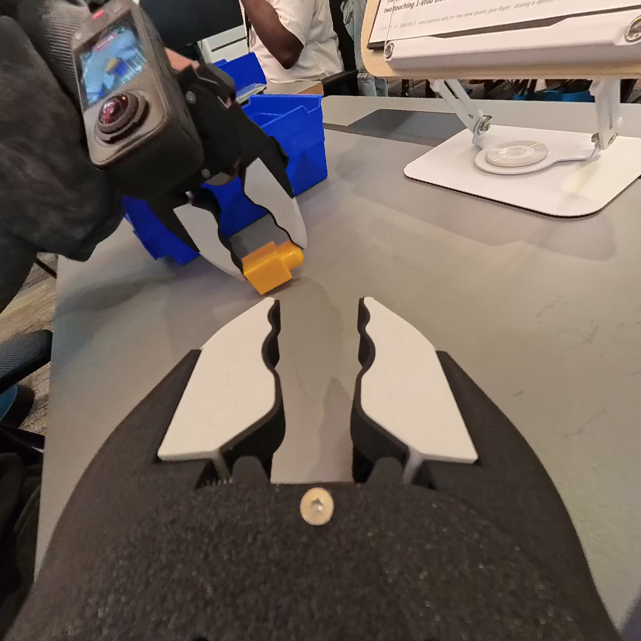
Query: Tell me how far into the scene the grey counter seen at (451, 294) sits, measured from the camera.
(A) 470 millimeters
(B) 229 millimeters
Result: B
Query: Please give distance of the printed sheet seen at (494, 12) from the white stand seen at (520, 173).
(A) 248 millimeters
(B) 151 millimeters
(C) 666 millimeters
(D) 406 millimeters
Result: B
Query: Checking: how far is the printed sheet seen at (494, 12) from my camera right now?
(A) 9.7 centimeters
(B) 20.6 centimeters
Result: B
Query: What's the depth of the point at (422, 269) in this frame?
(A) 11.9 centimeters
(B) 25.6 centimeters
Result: B
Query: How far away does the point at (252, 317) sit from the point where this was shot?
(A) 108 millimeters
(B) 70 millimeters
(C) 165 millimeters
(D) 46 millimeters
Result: A
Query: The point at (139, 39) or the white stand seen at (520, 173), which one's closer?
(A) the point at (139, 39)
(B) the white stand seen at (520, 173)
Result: A
